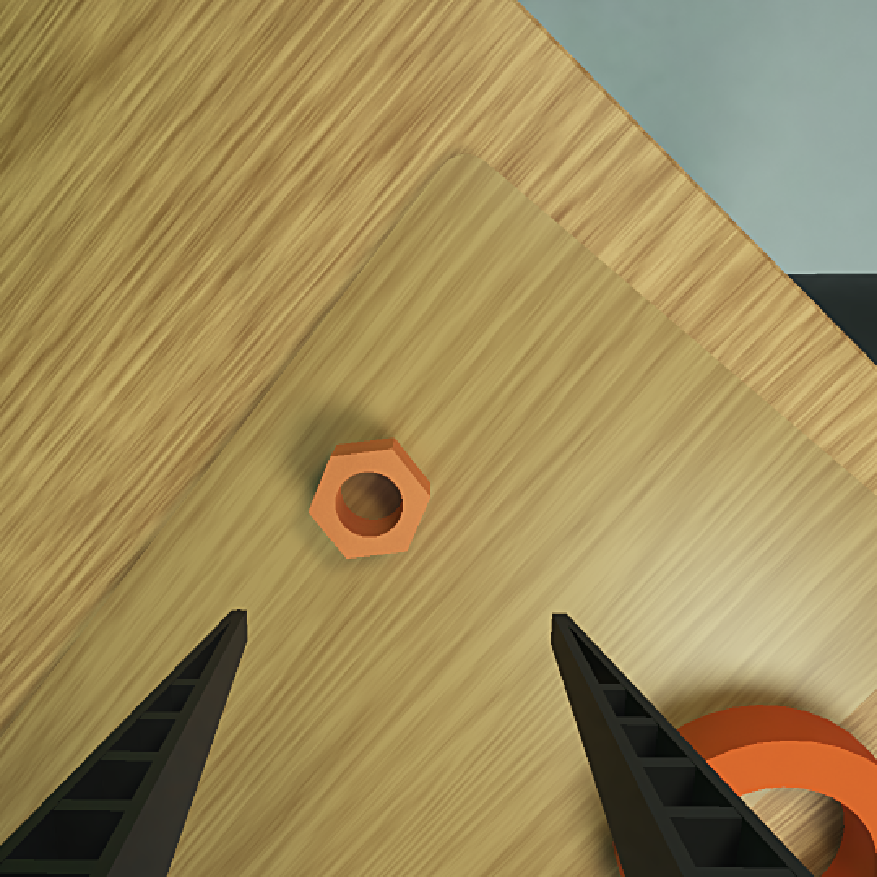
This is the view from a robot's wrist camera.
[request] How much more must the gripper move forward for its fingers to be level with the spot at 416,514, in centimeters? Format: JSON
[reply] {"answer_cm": 12.5}
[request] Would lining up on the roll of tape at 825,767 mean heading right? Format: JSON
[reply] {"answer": true}
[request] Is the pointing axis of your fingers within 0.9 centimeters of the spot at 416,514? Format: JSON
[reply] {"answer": false}
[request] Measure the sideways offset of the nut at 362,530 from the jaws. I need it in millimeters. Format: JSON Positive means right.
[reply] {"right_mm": -14}
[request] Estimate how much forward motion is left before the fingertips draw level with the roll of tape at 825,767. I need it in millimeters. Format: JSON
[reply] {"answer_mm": 114}
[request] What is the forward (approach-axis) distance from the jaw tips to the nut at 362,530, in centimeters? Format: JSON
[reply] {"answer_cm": 13.2}
